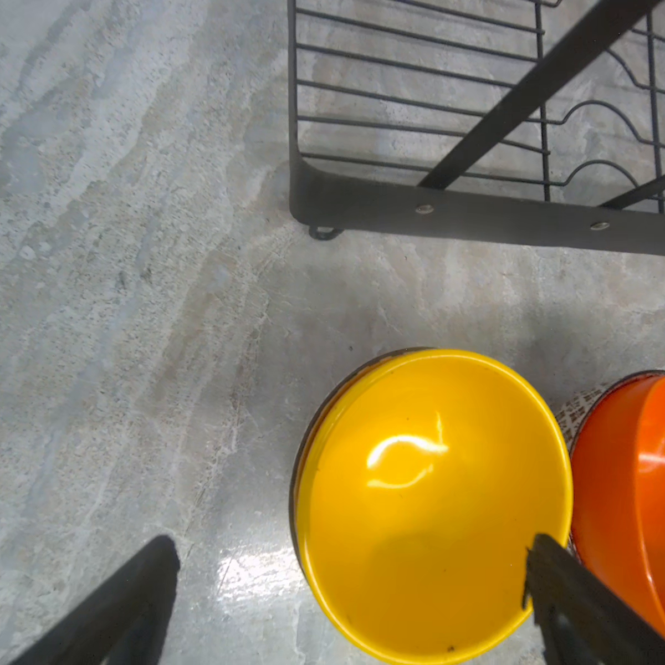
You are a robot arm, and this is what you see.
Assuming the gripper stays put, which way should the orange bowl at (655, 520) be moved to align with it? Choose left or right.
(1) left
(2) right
(1) left
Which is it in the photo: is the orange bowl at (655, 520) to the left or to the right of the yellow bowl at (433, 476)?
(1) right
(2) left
(1) right
